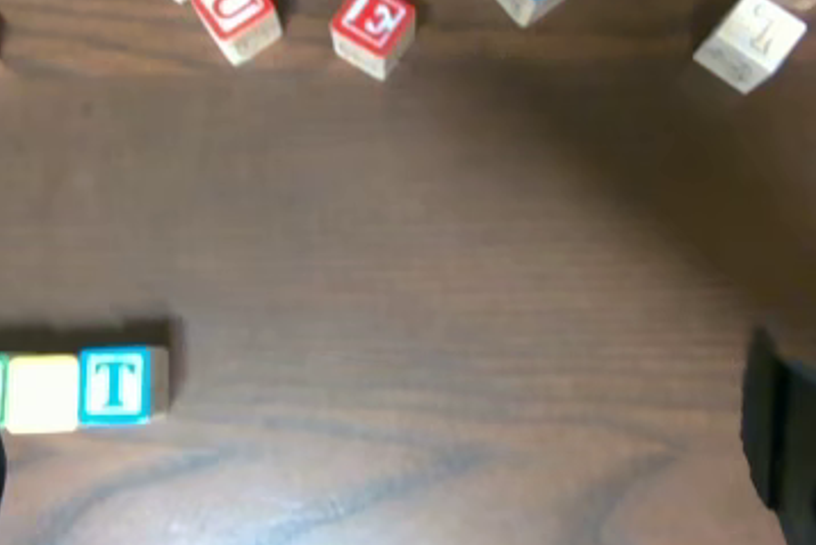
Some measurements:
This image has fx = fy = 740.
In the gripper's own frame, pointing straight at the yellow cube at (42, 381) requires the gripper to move down.
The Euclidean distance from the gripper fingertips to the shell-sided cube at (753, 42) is 12.3 inches.
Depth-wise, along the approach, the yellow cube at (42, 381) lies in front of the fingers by 6.8 inches.
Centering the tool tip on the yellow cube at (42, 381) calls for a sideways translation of 5.2 inches left.
